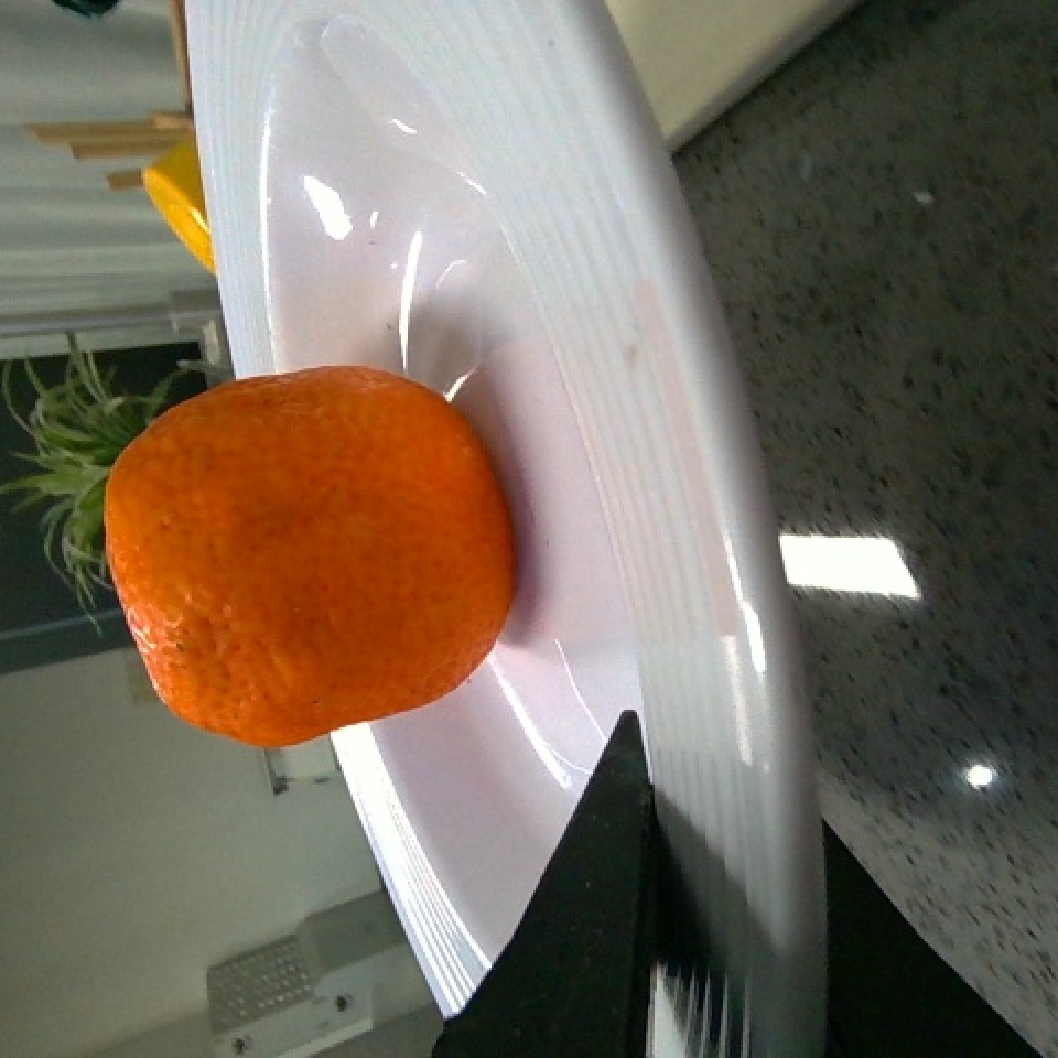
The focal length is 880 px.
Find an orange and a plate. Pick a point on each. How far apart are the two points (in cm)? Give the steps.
Orange: pixel (307, 523), depth ≈ 13.8 cm
Plate: pixel (444, 199), depth ≈ 14.8 cm
Gap in the image plane ≈ 5.9 cm
Depth gap = 14.8 − 13.8 = 1.0 cm
Straight-line distance = √(gap in the image plane² + depth gap²) = √(5.9² + 1.0²) = 6.0 cm
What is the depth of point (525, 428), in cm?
15.1
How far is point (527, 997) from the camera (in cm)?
6.1
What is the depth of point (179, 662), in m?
0.135
